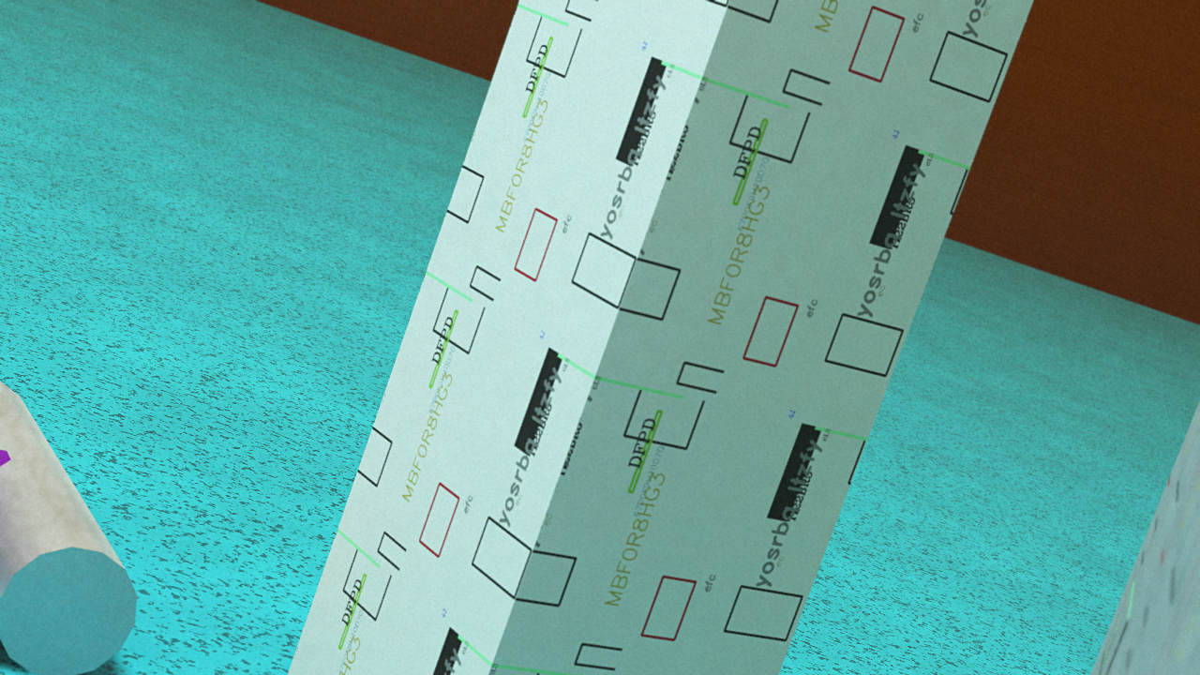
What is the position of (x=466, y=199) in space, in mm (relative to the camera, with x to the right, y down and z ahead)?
(-27, -28, 461)

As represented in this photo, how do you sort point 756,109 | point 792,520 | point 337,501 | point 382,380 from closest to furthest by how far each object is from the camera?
point 756,109 → point 792,520 → point 337,501 → point 382,380

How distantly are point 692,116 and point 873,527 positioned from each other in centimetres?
48.9

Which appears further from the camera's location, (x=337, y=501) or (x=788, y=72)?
(x=337, y=501)

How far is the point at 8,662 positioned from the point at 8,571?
0.062ft

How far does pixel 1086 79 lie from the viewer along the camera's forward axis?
9.545 feet

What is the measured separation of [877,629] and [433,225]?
2.041 feet

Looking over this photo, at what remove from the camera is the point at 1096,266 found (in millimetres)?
2962

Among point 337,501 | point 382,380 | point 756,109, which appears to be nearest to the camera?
point 756,109

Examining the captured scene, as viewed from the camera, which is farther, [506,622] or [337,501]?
[337,501]

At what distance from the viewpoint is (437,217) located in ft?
4.37

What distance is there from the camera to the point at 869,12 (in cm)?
42.2

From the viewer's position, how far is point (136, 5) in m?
2.06

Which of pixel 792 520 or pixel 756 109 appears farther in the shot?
pixel 792 520

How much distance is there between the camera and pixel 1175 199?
2960 millimetres

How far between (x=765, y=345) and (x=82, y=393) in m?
0.29

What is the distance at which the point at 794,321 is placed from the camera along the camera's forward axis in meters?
0.44

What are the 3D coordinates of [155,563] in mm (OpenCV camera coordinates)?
(-103, 52, 531)

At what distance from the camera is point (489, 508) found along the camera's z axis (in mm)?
434

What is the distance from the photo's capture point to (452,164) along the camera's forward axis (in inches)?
65.35

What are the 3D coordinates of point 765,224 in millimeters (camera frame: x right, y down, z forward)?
(31, -21, 425)

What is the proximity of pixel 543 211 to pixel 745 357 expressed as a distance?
0.05 meters

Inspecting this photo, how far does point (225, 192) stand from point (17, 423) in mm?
641
